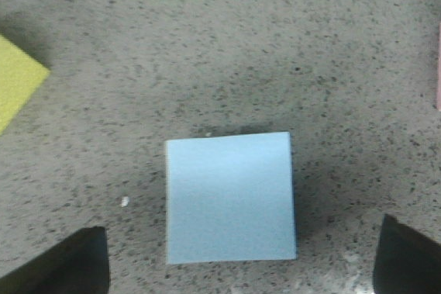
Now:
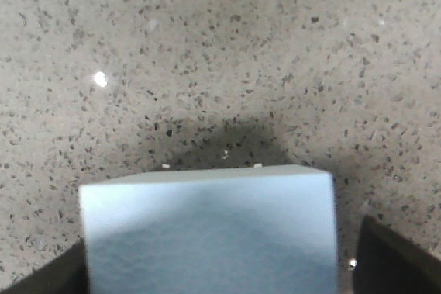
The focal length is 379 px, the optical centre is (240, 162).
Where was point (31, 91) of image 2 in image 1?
[127, 110]
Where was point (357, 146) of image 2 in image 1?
[324, 142]
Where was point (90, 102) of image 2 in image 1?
[161, 116]
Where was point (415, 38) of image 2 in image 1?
[358, 78]
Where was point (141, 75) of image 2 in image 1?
[192, 101]
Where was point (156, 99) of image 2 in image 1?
[200, 114]
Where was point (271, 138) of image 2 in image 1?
hidden
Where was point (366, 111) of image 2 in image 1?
[328, 121]
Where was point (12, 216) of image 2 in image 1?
[109, 184]
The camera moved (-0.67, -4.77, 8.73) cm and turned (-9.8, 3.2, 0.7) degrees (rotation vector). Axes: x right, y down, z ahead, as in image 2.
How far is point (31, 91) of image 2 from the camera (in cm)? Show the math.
Match in image 1: (127, 110)
Lens distortion: small
Corrected for the turn = (127, 110) rotated by (9.8, -3.2, -0.7) degrees = (97, 42)
Disparity in x = 97 − 31 = 66 px
Pixels from centre = 97 − 240 = -143 px
Depth = (focal length × move right − pixels from centre × move ahead) ÷ disparity = (379 × (-0.67) − (-143) × 8.73) ÷ 66 = (-253.93 − (-1248.39)) ÷ 66 = 994.46 ÷ 66 = 15.1 cm
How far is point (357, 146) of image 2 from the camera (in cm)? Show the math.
Match in image 1: (324, 142)
Lens distortion: small
Corrected for the turn = (324, 142) rotated by (9.8, -3.2, -0.7) degrees = (303, 75)
Disparity in y = 75 − 146 = -71 px
Pixels from centre = 75 − 162 = -87 px
Depth = (focal length × move down − pixels from centre × move ahead) ÷ disparity = (379 × (-4.77) − (-87) × 8.73) ÷ (-71) = (-1807.83 − (-759.51)) ÷ (-71) = -1048.32 ÷ (-71) = 14.8 cm
